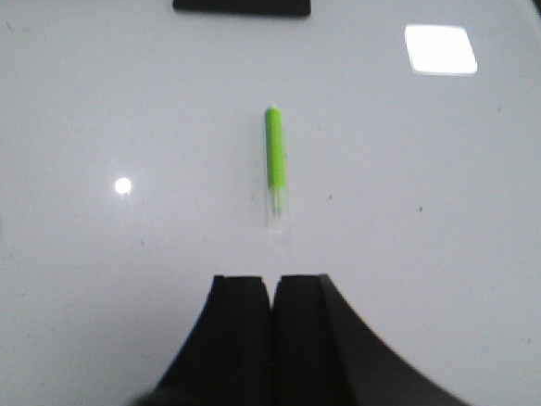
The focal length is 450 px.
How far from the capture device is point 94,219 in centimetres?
38.6

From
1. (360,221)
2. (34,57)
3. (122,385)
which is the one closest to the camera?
(122,385)

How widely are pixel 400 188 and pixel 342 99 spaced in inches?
4.48

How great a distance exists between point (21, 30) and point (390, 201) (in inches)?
16.82

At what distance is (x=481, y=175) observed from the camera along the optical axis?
0.430 meters

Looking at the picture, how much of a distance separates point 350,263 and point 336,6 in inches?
12.84

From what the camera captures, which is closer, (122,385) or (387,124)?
(122,385)

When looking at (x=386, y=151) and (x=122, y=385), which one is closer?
(x=122, y=385)

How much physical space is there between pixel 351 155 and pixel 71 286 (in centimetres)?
26.7

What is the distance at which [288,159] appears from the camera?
0.426 m

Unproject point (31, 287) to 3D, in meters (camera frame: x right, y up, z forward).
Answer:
(-0.184, -0.065, 0.355)

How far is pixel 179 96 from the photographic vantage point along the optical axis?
45.6 cm

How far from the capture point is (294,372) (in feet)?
0.283

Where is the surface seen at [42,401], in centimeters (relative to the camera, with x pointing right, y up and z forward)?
(-15.6, -13.5, 31.7)

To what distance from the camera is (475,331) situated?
35.8 cm

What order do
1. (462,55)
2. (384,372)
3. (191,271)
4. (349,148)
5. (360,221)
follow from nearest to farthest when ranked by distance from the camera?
(384,372)
(191,271)
(360,221)
(349,148)
(462,55)

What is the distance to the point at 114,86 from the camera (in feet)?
1.503

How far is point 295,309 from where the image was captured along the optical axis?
10.5 centimetres

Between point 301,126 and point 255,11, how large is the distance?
0.173 meters

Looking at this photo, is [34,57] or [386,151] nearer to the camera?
[386,151]

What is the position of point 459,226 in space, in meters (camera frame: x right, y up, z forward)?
(0.164, -0.020, 0.402)

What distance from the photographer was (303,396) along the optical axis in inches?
3.18

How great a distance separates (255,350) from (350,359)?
0.060ft
